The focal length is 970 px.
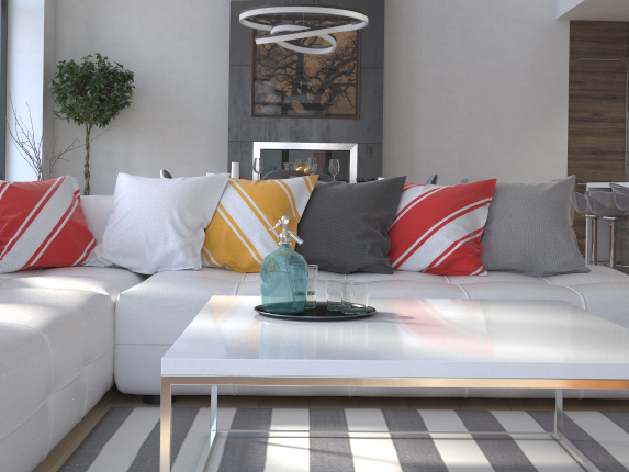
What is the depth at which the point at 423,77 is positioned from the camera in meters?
9.71

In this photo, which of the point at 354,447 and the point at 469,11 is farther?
the point at 469,11

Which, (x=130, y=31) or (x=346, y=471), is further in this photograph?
(x=130, y=31)

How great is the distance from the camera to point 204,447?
285 cm

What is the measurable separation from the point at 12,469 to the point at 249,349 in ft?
2.09

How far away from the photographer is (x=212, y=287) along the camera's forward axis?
3501mm

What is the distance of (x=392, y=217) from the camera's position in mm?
4111

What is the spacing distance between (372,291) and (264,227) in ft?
2.30

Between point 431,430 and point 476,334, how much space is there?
3.00 ft

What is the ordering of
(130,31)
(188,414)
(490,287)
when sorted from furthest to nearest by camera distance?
(130,31) > (490,287) > (188,414)

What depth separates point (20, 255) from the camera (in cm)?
389

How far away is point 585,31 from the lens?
9.71m

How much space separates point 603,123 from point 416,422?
7.22 meters

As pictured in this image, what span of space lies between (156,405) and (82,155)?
6.61m

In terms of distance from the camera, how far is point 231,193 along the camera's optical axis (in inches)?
163

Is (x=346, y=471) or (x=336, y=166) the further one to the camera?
(x=336, y=166)

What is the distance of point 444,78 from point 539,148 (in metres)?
1.20

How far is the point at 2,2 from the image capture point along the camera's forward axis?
30.0ft

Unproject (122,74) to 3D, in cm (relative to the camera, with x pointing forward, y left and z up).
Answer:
(928, 184, 155)

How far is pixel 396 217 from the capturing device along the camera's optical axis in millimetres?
4125

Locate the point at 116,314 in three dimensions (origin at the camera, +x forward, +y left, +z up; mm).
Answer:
(3411, 685, -271)

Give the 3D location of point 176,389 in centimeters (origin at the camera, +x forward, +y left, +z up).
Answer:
(344, 48, -53)

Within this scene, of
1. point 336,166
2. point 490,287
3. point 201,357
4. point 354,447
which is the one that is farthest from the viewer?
point 336,166
